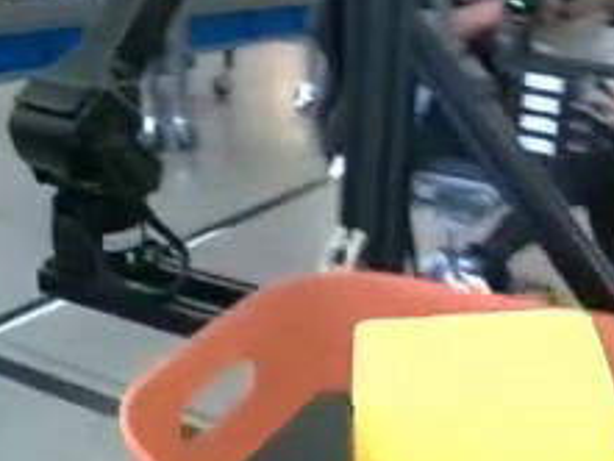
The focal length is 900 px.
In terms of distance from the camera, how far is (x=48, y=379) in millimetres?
2403

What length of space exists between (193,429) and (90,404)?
6.670ft

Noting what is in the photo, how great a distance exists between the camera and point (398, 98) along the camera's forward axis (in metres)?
0.50

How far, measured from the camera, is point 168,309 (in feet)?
2.16

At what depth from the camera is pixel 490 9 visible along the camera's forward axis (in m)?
1.91

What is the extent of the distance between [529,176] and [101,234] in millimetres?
322

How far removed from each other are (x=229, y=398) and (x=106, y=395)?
202.0 centimetres

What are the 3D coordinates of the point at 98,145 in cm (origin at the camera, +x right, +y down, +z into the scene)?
(-13.7, -5.6, 62.9)

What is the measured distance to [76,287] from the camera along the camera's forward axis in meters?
0.68

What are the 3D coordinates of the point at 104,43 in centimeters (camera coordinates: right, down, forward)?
(-14.1, -13.2, 66.8)

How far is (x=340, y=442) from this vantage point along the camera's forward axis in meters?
0.09

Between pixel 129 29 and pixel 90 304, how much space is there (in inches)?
7.90

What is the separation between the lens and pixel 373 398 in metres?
0.10

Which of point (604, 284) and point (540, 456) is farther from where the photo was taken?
point (604, 284)

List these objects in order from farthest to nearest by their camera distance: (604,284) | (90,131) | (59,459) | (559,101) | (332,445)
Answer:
(59,459) → (559,101) → (90,131) → (604,284) → (332,445)

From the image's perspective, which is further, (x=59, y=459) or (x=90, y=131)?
(x=59, y=459)

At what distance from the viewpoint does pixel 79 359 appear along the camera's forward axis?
8.185 feet

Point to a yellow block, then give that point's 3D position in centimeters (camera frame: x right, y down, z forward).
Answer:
(484, 442), at (1.9, 2.3, 9.4)
